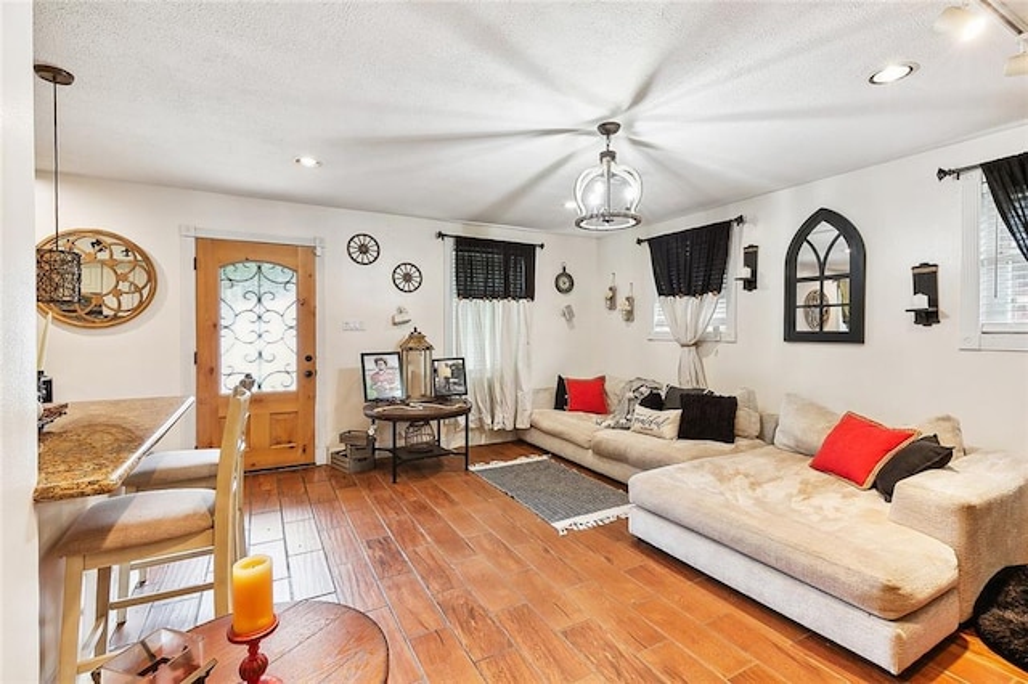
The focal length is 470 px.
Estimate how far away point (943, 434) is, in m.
2.809
